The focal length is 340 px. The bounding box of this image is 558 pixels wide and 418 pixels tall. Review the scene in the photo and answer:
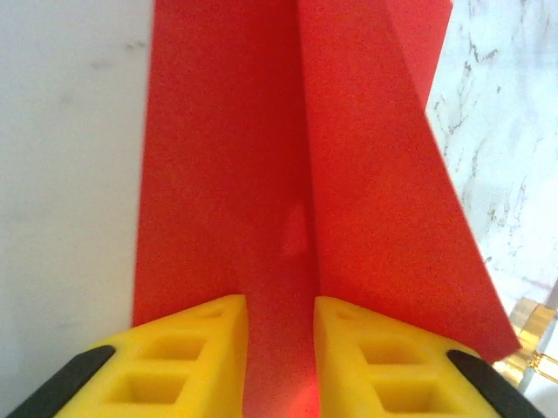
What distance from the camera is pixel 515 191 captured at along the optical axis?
0.760 ft

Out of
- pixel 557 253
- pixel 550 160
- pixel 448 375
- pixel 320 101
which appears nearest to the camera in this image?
pixel 448 375

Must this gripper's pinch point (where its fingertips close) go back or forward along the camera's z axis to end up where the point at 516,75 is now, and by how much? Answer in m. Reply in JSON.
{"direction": "forward", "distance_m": 0.076}

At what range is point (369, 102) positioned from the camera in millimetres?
71

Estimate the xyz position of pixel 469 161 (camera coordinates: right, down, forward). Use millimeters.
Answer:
(94, -22, 166)

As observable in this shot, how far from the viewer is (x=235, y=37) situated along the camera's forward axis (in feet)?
0.220

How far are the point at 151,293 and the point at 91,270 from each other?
0.014m

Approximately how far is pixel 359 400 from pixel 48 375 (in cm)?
5.8

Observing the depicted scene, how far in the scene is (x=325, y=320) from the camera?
0.078m

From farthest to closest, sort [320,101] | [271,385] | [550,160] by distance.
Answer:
1. [550,160]
2. [271,385]
3. [320,101]

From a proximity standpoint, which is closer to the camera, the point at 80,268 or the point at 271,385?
the point at 80,268

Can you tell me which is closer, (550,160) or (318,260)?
(318,260)

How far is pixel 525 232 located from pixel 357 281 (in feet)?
0.931

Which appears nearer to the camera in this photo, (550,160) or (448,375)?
(448,375)

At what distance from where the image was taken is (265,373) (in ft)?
0.345

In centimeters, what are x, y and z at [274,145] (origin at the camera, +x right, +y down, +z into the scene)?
(-0.1, -1.5, 8.1)

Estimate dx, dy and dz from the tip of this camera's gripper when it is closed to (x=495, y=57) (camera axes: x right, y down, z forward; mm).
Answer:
(95, -96, 54)

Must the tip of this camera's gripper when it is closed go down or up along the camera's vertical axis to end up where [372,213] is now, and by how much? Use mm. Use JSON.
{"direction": "up", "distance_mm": 28}

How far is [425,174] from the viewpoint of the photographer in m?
0.066

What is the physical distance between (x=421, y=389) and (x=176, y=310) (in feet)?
0.173

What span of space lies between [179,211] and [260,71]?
0.034 m

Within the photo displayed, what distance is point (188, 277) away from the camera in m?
0.077

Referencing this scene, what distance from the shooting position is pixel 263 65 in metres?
0.072

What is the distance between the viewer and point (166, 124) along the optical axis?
0.211 ft

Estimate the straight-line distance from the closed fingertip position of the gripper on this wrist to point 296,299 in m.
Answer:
0.009

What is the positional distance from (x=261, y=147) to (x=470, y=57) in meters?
0.109

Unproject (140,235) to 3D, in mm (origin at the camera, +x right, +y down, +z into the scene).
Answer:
(-28, 6, 68)
